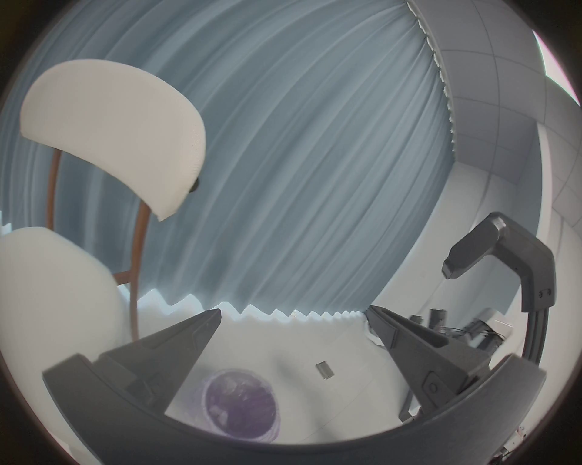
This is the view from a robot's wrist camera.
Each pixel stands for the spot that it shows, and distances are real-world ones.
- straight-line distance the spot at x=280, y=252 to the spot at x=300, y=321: 74.9 centimeters
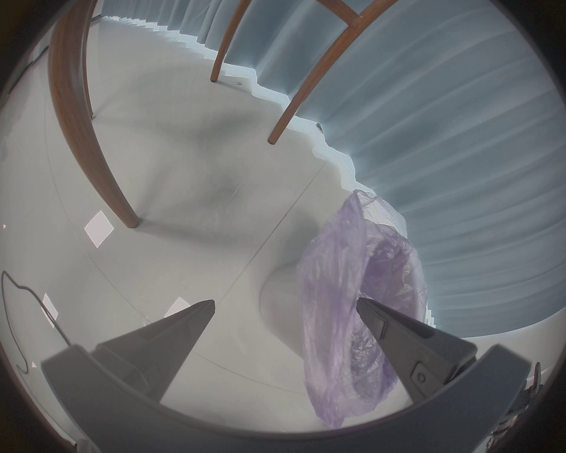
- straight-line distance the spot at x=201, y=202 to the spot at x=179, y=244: 10.1 centimeters
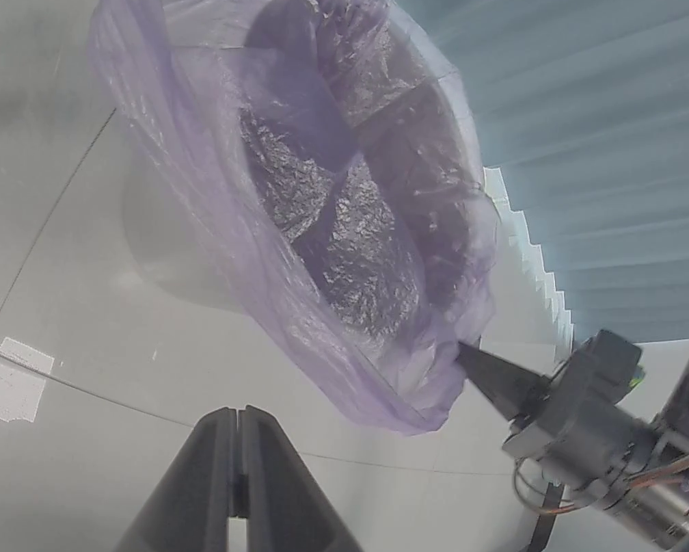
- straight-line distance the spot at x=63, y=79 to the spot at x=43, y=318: 24.4 centimeters
